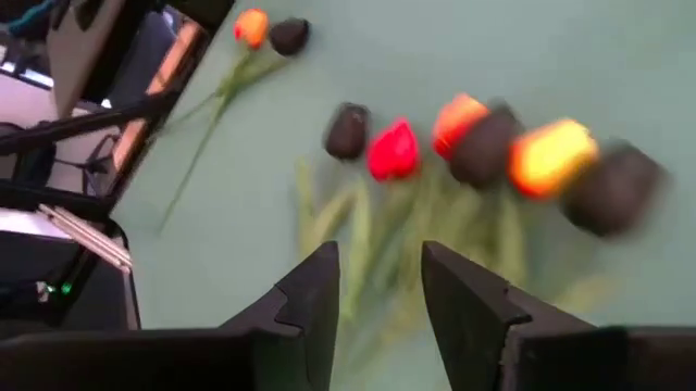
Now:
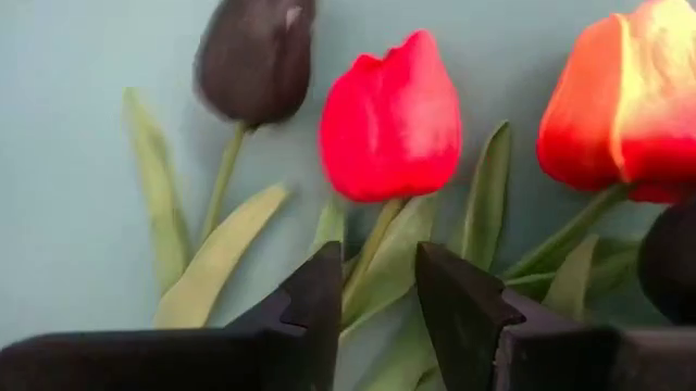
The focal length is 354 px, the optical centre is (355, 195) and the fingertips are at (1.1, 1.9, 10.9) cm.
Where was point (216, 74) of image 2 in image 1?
[332, 141]
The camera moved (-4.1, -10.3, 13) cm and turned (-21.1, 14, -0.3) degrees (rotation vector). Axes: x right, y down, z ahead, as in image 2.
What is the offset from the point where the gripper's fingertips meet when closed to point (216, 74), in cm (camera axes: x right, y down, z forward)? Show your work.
In image 1: (332, 141)
Lens distortion: small
Corrected for the turn = (332, 141) rotated by (21.1, -14, 0.3) degrees = (231, -16)
Shift in y = -16 - 74 = -90 px
Pixels from centre = -16 - 195 = -211 px
Depth = (focal length × move down - pixels from centre × move ahead) / shift = (354 × (-10.3) - (-211) × 13) / (-90) = (-3646.2 - (-2743)) / (-90) = -903.2 / (-90) = 10.0 cm
Right of the camera = (x - centre x) × depth / focal length = (216 - 355) × 10.0 / 354 = -3.9 cm
Down from the camera = (y - centre y) × depth / focal length = (74 - 195) × 10.0 / 354 = -3.4 cm
From the fingertips = (right, down, depth) - fingertips = (-3.9, -3.4, 10.0) - (1.1, 1.9, 10.9) = (-5.0, -5.3, -0.9) cm
Between the fingers? no
